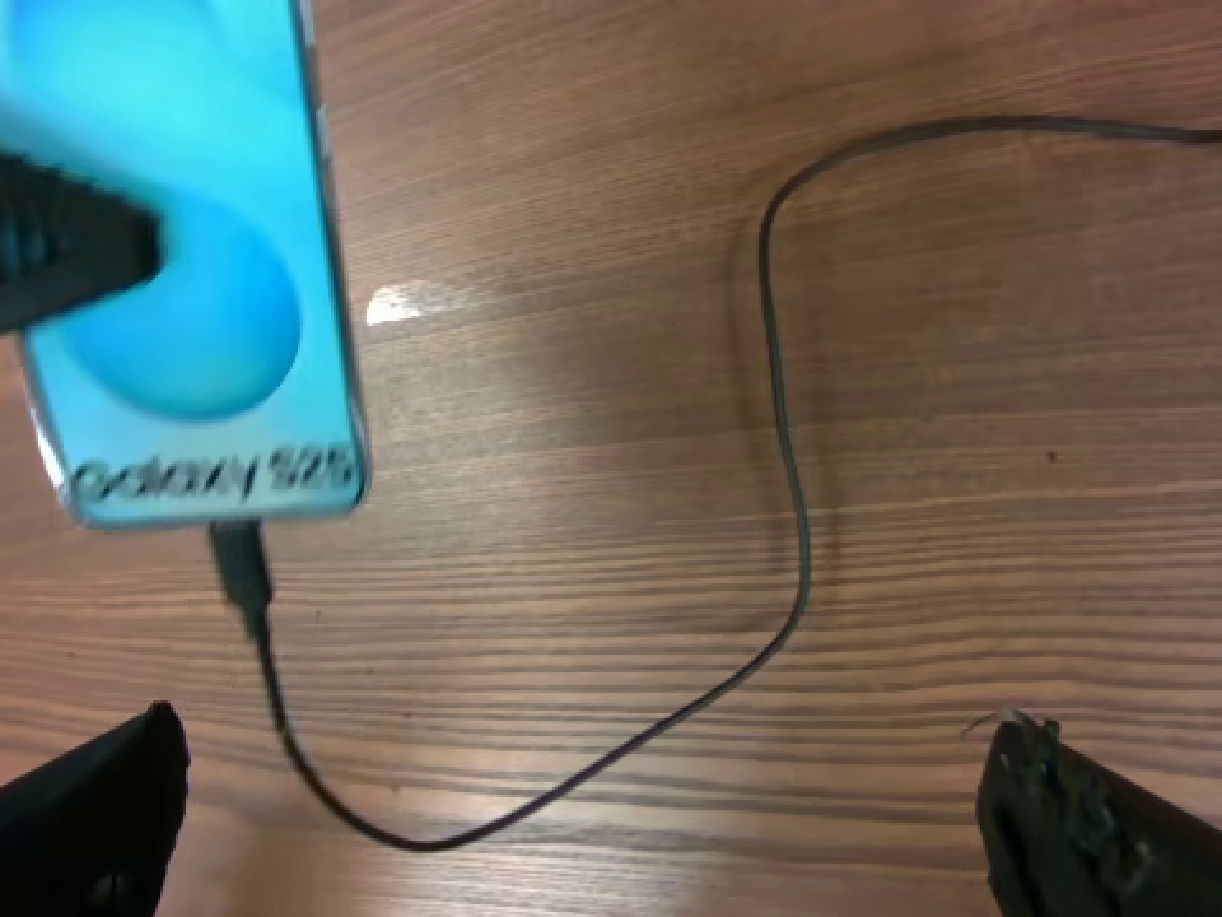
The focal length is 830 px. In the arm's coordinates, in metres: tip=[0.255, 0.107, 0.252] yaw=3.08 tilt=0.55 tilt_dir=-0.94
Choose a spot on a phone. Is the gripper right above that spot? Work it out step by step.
Phone: at (148, 92)
Spot straight below the gripper: (819, 534)
Error right in the image ≈ -0.105 m
Error up in the image ≈ 0.105 m
Image right, in the arm's axes = (cos(yaw), sin(yaw)) = (cos(3.08), sin(3.08)) = (-0.998, 0.062)
Image up, in the arm's axes = (-sin(yaw), cos(yaw)) = (-0.062, -0.998)
Move = error right · image right + error up · image up = -0.105 · (-0.998, 0.062) + 0.105 · (-0.062, -0.998) = (0.098, -0.111) m
New position = tip + move = (0.255, 0.107) + (0.098, -0.111) = (0.353, -0.004) m
Length of the move = √(0.098² + (-0.111)²) = 0.148 m
Lined up (within 0.02 m)? 0.148 ≥ 0.02, so no
